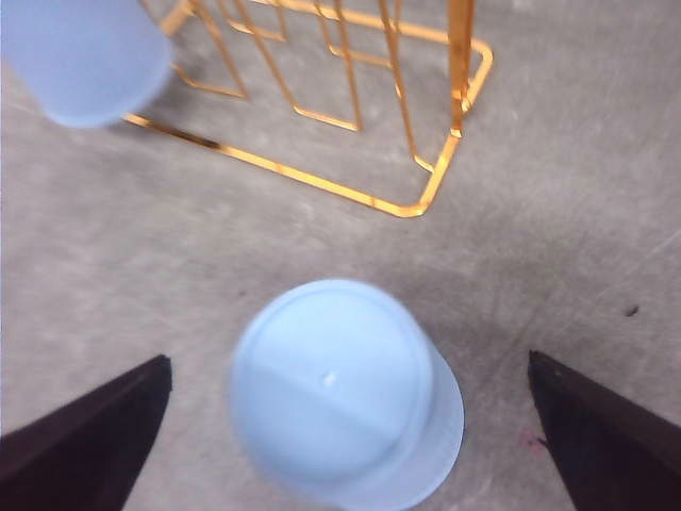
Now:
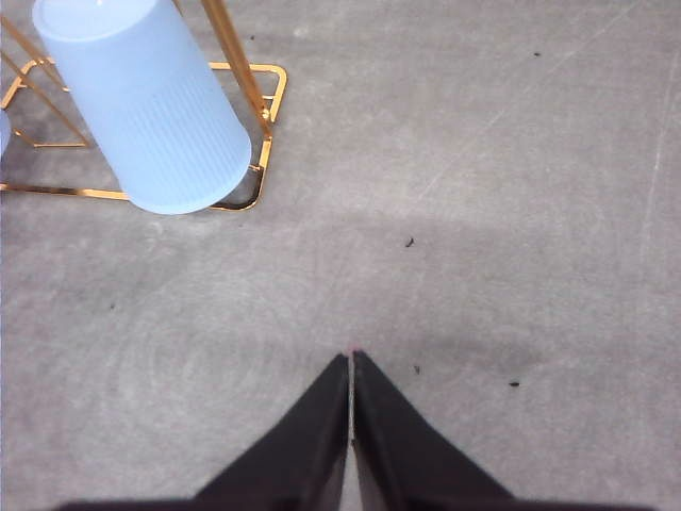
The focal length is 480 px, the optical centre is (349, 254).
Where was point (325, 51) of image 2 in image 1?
[549, 31]
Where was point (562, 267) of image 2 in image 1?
out of view
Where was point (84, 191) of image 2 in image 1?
[231, 149]
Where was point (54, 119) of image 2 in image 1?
[217, 59]
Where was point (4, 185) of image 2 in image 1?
[149, 122]
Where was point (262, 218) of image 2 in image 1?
[433, 230]
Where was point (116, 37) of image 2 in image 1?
out of view
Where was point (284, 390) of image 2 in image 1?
hidden
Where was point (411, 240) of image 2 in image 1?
[634, 307]
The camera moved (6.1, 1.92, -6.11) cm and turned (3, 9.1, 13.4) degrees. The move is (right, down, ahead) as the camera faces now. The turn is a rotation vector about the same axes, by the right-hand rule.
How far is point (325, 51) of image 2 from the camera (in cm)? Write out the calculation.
Same point in image 1: (549, 31)
Lens distortion: small
Without the rotation = (549, 31) rotated by (-3, -9.1, -13.4) degrees = (412, 40)
Disparity in x = 412 − 325 = 87 px
Pixels from centre = 412 − 349 = 63 px
Depth = (focal length × move right − pixels from centre × move ahead) ÷ disparity = (480 × 6.1 − 63 × (-6.11)) ÷ 87 = (2928 − (-384.93)) ÷ 87 = 3312.93 ÷ 87 = 38.1 cm
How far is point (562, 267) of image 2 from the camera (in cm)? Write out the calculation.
Same point in image 1: out of view, so can't triangulate
Depth by eye ≈ 29.0 cm
